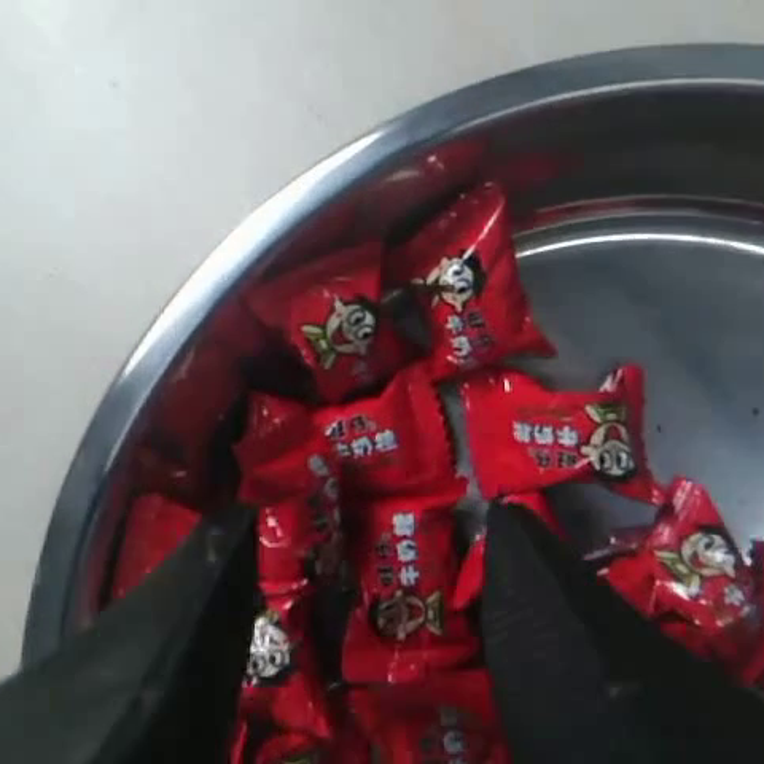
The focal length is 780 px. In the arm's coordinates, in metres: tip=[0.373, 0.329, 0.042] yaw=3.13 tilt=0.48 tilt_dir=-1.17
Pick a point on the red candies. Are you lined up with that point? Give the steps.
Red candies: pixel (406, 581)
Going straight down, the gripper lands at: (407, 522)
Error right in the image: about 0.000 m
Error up in the image: about -0.012 m
Image right, in the arm's axes = (cos(yaw), sin(yaw)) = (cos(3.13), sin(3.13)) = (-1.000, 0.012)
Image up, in the arm's axes = (-sin(yaw), cos(yaw)) = (-0.012, -1.000)
Move = error right * image right + error up * image up = 0.000 * (-1.000, 0.012) + (-0.012) * (-0.012, -1.000) = (0.000, 0.012) m
Target = tip + move = (0.373, 0.329) + (0.000, 0.012) = (0.373, 0.341) m
Distance to move = sqrt(0.000^2 + 0.012^2) = 0.012 m
Lined up (within 0.02 m)? 0.012 < 0.02, so yes
